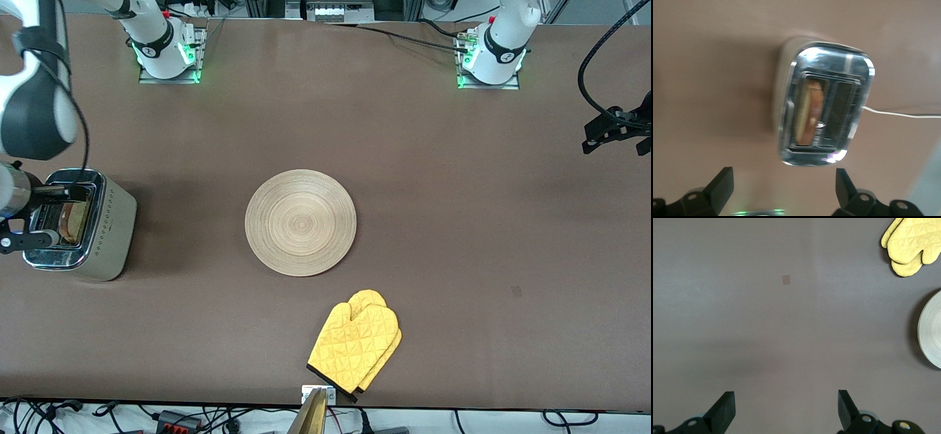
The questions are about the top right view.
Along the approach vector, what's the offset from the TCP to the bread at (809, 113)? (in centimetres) 11.6cm
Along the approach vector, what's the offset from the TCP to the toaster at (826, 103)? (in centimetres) 15.9cm
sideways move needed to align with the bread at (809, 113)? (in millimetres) right: 29mm
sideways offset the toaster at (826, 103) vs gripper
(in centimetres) right: 6.4cm
